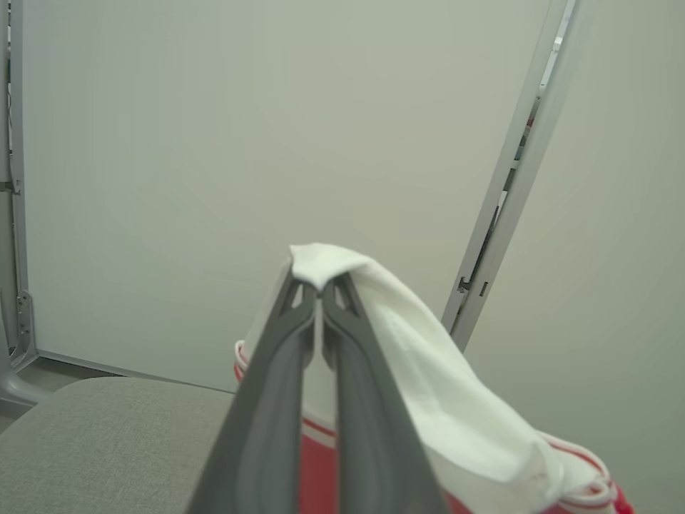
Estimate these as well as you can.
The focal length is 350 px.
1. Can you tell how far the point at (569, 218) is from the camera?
Approximately 29.9 in.
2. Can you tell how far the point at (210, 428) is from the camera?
Approximately 16.2 in.
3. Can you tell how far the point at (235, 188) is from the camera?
Approximately 27.8 in.
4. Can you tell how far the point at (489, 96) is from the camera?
Approximately 26.8 in.
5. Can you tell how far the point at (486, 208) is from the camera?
Approximately 29.4 in.
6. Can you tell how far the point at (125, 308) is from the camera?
Approximately 30.8 in.
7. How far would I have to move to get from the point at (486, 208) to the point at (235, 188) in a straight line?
Approximately 20.6 in.
